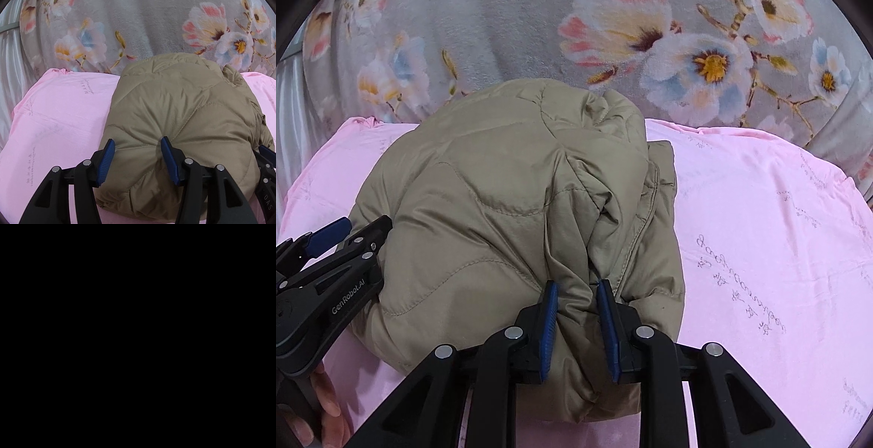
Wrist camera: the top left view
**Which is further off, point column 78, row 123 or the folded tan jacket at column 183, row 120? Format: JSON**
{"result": "point column 78, row 123"}

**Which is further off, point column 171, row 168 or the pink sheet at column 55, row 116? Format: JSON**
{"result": "pink sheet at column 55, row 116"}

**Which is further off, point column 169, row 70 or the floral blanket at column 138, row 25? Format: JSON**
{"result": "floral blanket at column 138, row 25"}

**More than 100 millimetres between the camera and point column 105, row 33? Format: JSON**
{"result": true}

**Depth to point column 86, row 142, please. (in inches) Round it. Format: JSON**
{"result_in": 7}

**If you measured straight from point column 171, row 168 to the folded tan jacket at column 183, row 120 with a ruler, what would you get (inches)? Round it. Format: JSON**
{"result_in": 2}

